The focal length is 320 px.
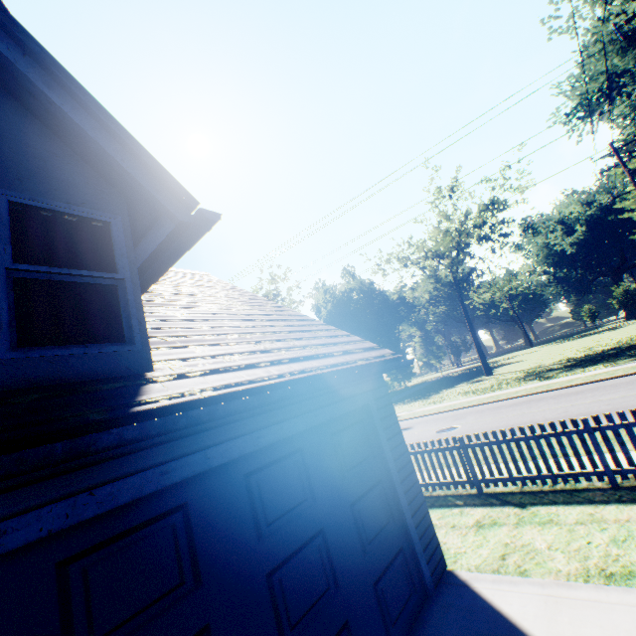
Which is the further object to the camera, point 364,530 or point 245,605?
point 364,530

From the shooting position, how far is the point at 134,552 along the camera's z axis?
2346 mm

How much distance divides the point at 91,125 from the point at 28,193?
2.76ft

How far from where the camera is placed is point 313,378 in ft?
13.5

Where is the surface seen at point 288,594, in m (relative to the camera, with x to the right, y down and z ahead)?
(-0.29, 2.69, 3.09)

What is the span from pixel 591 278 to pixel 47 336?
8834 centimetres

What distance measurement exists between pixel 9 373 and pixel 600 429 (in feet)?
29.1

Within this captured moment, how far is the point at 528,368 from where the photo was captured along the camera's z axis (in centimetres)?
3069

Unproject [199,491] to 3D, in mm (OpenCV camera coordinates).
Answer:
(-1058, 1545, 2834)

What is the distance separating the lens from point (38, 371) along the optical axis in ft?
8.00

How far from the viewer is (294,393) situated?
3482mm

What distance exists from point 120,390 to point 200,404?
2.12 feet

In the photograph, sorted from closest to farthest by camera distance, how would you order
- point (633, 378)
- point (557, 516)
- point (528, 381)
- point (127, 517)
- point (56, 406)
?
point (56, 406) → point (127, 517) → point (557, 516) → point (633, 378) → point (528, 381)

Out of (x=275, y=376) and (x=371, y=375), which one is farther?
(x=371, y=375)

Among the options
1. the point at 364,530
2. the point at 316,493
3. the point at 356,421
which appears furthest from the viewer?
the point at 356,421

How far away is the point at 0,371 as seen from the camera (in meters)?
2.29

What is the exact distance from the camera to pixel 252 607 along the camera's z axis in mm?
2809

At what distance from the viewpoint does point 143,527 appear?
244 cm

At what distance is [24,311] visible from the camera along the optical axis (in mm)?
2705

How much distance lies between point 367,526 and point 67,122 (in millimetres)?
5574

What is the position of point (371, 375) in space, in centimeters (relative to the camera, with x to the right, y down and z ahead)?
(81, 87, 487)

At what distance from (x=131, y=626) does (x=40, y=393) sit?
175cm

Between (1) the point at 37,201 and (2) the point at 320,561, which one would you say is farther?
(2) the point at 320,561
